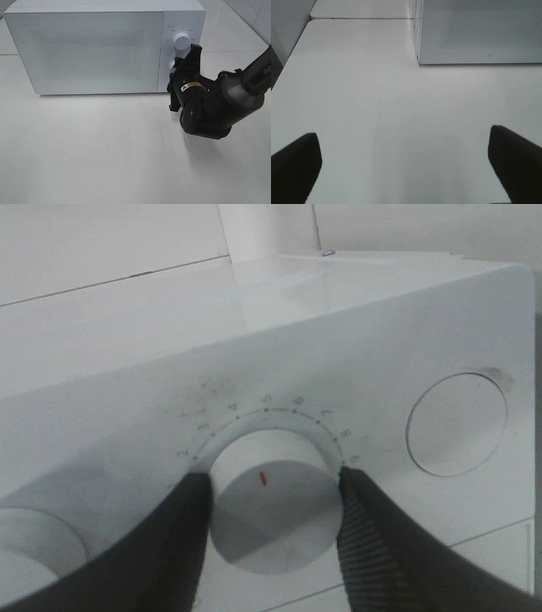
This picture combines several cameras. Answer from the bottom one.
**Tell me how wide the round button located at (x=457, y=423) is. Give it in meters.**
0.035 metres

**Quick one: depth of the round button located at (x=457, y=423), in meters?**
0.132 metres

